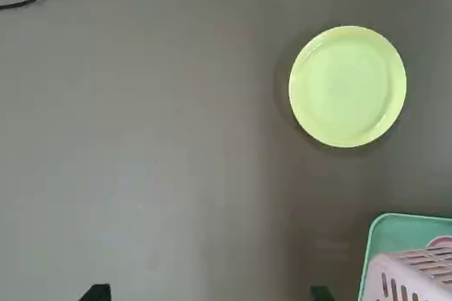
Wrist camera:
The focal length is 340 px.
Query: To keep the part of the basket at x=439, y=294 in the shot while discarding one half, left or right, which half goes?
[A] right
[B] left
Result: [B]
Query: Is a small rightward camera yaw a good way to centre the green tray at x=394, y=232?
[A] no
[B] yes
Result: [B]
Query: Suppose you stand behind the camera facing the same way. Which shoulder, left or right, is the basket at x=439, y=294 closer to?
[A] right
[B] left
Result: [A]
